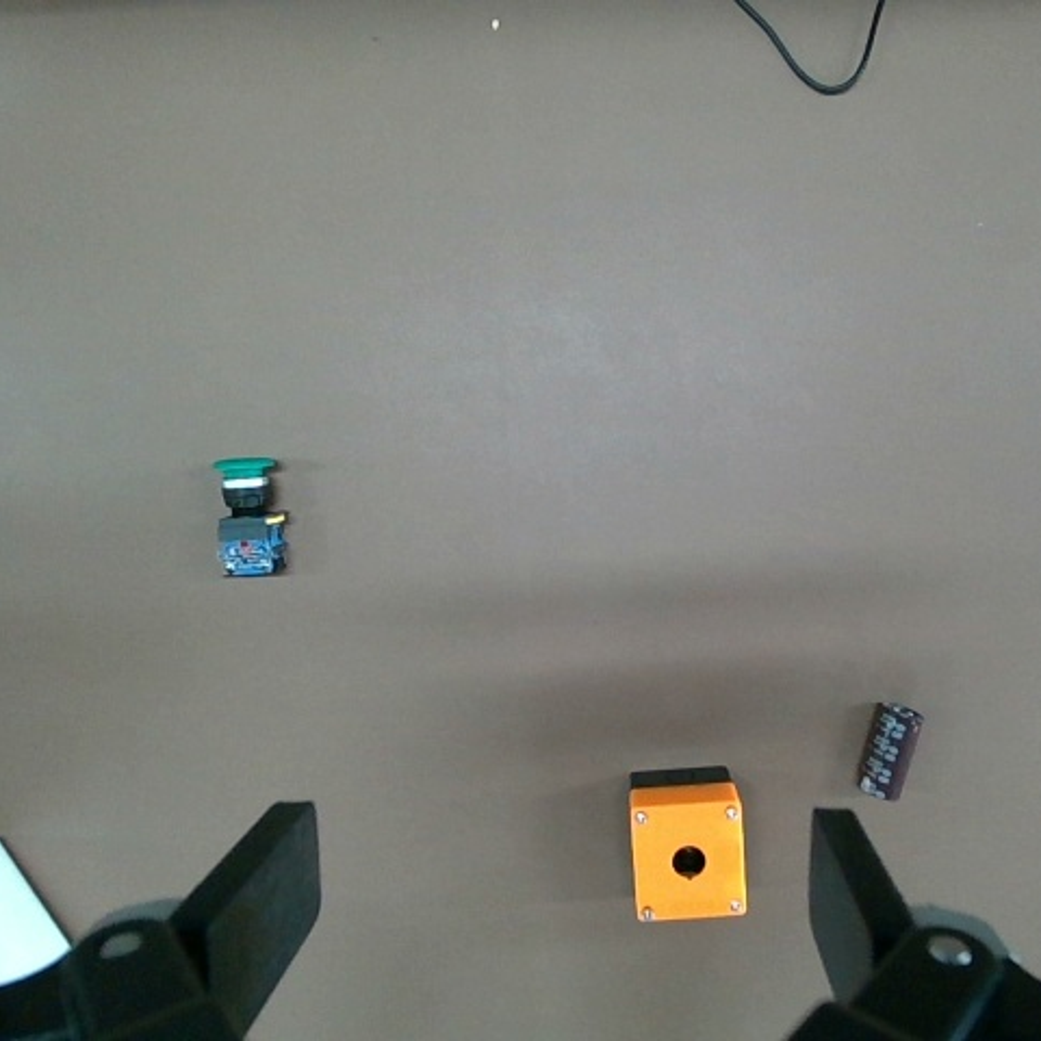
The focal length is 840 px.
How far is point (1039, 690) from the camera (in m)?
0.600
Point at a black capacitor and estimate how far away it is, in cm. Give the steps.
Location: (894, 731)
Opposite edges: (874, 797), (902, 705)
Apparent size = √((902 - 874)² + (797 - 705)²) = 96 px
Physical size ≈ 6.7 cm
Depth = focal length × physical size / apparent size = 840 × 6.7 / 96 = 58.6 cm
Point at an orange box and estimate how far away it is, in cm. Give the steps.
Location: (688, 812)
Opposite edges: (683, 771), (692, 918)
Apparent size = √((692 - 683)² + (918 - 771)²) = 147 px
Physical size ≈ 9.5 cm
Depth = focal length × physical size / apparent size = 840 × 9.5 / 147 = 54.3 cm
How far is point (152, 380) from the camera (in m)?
0.572
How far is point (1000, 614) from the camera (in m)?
0.595
